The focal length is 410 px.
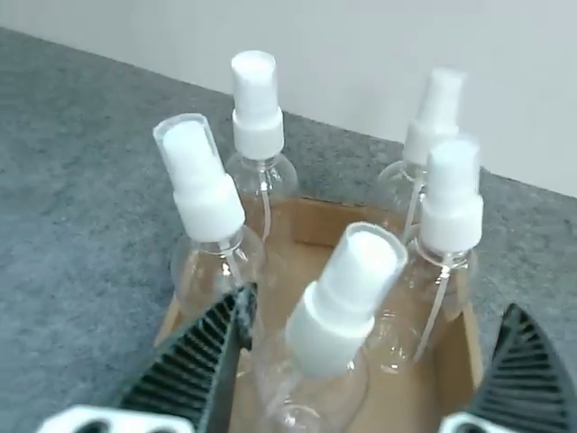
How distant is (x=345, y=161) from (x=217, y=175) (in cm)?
23.1

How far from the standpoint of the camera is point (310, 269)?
27.5 cm

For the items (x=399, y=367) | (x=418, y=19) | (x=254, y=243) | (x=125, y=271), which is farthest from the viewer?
(x=418, y=19)

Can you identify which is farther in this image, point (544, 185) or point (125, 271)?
point (544, 185)

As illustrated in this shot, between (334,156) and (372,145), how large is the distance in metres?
0.042

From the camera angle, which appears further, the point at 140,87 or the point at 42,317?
the point at 140,87

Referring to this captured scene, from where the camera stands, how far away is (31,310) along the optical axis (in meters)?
0.243

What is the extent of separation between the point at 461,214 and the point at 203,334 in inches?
4.00

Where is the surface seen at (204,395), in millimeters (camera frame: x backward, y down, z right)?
(-83, 36, -19)

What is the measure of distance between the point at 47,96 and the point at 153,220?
8.10 inches

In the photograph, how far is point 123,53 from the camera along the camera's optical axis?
44.8 cm

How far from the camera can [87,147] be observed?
0.346 m

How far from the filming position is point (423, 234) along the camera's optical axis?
0.162 meters

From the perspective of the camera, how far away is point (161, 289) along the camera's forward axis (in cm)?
25.9

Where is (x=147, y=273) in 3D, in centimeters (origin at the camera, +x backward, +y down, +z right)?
(-26.6, 3.7, -9.9)

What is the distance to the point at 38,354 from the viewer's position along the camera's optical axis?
22.7 cm

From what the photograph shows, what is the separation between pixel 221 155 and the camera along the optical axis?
1.152 feet

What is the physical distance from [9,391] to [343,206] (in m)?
0.214

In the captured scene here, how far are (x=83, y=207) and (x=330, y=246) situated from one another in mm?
184

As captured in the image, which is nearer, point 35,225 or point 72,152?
point 35,225

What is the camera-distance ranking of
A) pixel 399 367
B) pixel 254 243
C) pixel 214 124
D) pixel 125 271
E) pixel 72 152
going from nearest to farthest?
pixel 254 243, pixel 399 367, pixel 125 271, pixel 72 152, pixel 214 124

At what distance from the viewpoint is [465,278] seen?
0.177 metres

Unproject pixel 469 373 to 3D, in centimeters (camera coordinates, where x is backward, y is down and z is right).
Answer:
(-19.4, 7.4, 8.1)
